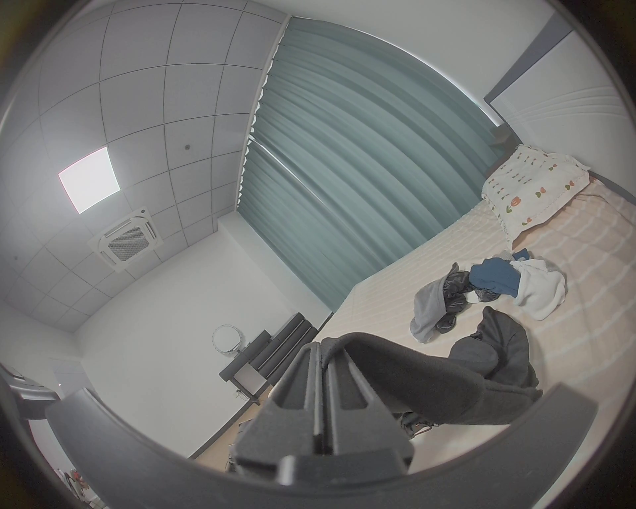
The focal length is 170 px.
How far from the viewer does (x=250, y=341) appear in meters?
2.641

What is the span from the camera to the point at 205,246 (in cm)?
309.5

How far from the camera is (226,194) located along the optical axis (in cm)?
277.9

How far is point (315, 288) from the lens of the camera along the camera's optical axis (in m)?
3.154

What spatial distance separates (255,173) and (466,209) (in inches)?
108.13

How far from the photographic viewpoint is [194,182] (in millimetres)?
1999

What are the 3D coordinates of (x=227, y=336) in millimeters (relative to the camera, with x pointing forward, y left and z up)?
(2533, 1526, -1381)

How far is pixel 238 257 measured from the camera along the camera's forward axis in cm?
324.6

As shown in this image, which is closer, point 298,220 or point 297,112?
point 297,112

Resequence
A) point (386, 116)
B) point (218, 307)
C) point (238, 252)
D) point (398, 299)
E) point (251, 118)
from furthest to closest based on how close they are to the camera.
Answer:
1. point (238, 252)
2. point (218, 307)
3. point (251, 118)
4. point (386, 116)
5. point (398, 299)

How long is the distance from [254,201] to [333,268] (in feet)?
5.854

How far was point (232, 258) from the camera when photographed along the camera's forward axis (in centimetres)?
318.8

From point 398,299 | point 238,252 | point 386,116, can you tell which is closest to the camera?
point 398,299

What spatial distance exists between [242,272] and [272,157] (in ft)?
7.010

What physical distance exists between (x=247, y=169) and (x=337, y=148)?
1673 mm

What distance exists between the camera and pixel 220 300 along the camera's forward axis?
2775 millimetres

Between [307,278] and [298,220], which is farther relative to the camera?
[307,278]

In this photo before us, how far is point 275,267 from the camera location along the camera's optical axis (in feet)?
10.386

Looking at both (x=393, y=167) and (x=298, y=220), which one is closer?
(x=393, y=167)

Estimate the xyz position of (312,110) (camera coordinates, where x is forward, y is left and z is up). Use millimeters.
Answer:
(1453, 51, 1490)

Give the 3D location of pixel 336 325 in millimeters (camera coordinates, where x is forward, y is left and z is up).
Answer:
(1354, -159, -588)

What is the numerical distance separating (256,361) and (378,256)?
7.588 feet

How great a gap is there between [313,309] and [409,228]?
2.244 meters
